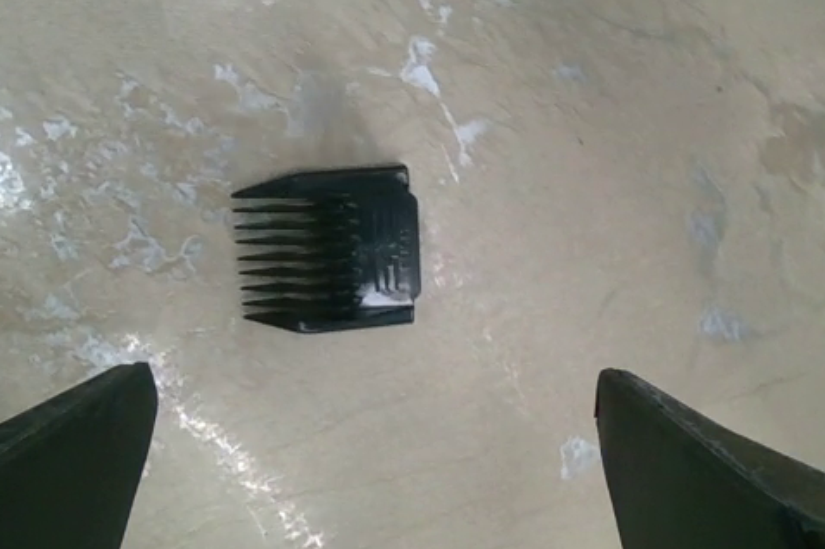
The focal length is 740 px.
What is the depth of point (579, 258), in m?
0.247
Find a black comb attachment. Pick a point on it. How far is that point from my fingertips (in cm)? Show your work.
Where the fingertips would meet: pixel (371, 384), depth ≈ 14.8 cm
Black comb attachment: pixel (327, 228), depth ≈ 21.9 cm
Forward = object depth - fingertip depth = 21.9 - 14.8 = 7.1 cm
Right of the fingertips ≈ -1.7 cm
Down from the fingertips ≈ -3.4 cm
Straight-line distance = sqrt(forward^2 + right^2 + down^2) = sqrt(7.1^2 + (-1.7)^2 + (-3.4)^2) = 8.1 cm
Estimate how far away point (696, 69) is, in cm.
24.1
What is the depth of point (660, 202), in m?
0.249
